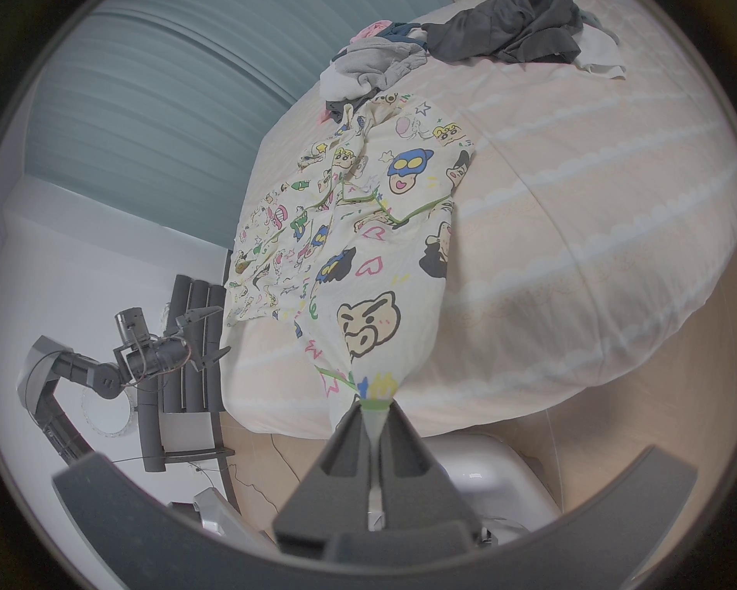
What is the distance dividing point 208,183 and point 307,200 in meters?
1.794

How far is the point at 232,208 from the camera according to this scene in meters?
1.626

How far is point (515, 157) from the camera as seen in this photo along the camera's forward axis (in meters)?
0.146

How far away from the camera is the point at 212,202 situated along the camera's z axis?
1467 mm

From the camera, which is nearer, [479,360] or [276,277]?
[479,360]

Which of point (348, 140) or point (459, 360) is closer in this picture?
point (459, 360)

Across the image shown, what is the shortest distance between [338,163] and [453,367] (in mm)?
308

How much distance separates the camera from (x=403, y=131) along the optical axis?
23.4 centimetres

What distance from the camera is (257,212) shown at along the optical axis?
516mm

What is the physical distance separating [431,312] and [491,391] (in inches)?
3.88

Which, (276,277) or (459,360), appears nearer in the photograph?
(459,360)

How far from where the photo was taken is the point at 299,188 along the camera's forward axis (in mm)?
341

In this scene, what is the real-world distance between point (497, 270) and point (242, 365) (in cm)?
44.1

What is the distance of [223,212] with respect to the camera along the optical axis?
161.6 centimetres

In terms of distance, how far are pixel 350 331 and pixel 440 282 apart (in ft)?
0.188

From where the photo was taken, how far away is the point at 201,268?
1.668m

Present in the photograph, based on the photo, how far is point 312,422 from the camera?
0.776 feet

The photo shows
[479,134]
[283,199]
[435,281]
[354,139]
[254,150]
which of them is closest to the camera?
[435,281]

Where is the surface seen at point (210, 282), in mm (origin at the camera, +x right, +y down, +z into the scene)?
(-1626, -127, 1725)

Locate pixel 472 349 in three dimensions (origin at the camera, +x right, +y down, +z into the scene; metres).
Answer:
(0.082, 0.043, 0.144)

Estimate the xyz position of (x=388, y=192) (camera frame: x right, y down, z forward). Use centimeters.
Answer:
(2.0, -10.5, 19.1)

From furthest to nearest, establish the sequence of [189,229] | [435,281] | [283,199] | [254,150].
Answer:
1. [189,229]
2. [254,150]
3. [283,199]
4. [435,281]

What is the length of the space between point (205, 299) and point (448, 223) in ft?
7.168
